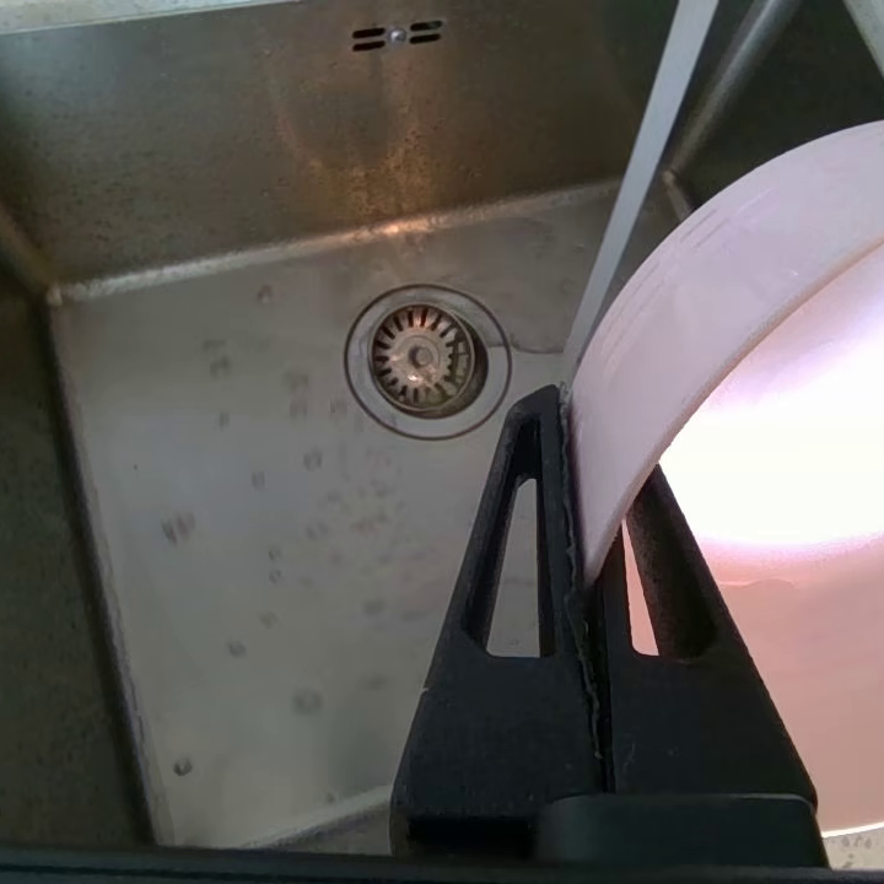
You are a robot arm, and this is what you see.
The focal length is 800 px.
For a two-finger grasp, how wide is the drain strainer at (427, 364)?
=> 4.6 inches.
